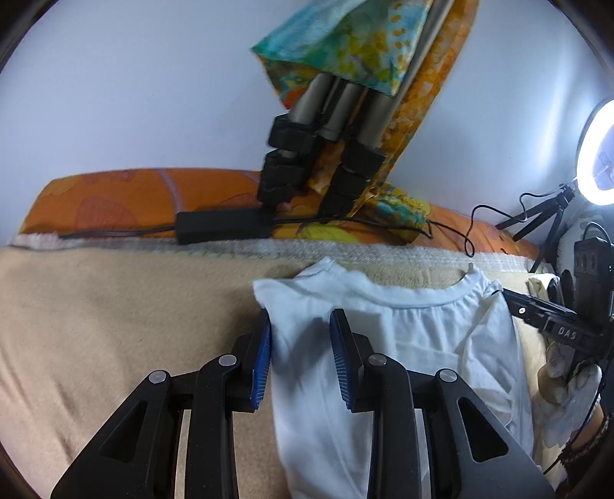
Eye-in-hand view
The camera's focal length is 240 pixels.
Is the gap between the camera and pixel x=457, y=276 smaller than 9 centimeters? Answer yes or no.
No
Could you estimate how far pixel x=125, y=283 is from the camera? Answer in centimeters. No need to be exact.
Around 10 centimeters
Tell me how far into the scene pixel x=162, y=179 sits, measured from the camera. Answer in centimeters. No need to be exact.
Around 17 centimeters
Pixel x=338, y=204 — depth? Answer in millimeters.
Around 174 millimeters
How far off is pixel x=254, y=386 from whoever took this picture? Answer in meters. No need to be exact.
Around 0.07 meters
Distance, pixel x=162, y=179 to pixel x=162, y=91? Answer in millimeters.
Around 78 millimeters
